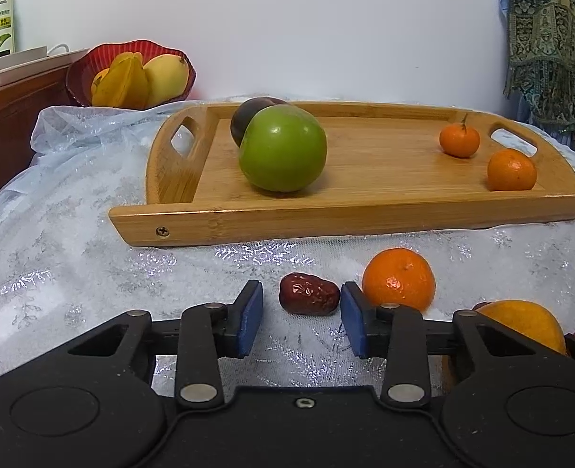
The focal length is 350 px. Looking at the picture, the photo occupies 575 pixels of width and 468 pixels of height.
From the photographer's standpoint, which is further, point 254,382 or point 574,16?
point 574,16

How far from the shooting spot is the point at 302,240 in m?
0.205

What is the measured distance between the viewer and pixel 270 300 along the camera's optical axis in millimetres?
174

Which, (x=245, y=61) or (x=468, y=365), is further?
(x=245, y=61)

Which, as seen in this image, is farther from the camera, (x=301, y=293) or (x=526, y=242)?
(x=526, y=242)

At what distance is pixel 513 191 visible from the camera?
0.211 metres

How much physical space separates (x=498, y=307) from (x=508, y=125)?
31.0 centimetres

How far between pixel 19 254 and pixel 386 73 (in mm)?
716

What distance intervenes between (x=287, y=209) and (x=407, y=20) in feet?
2.127

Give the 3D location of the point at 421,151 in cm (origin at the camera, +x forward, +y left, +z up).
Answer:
(32.1, -13.0, 7.9)

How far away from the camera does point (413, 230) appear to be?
211 millimetres

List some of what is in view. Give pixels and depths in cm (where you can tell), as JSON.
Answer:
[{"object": "large orange", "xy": [520, 326]}, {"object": "dark fruit", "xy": [250, 115]}, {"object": "wooden tray", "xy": [354, 219], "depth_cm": 20.2}, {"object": "green apple", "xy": [283, 148], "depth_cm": 21.3}, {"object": "mandarin", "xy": [399, 281], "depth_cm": 15.7}, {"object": "red date", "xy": [309, 301], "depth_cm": 15.4}]

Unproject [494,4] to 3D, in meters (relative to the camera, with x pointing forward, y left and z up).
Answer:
(0.585, -0.479, 0.524)

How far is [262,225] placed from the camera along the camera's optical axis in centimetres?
19.9

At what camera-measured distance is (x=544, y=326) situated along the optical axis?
9.9 centimetres

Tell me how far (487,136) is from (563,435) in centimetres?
38.9

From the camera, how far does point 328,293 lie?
15.5 centimetres

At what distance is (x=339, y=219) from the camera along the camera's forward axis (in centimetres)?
20.1
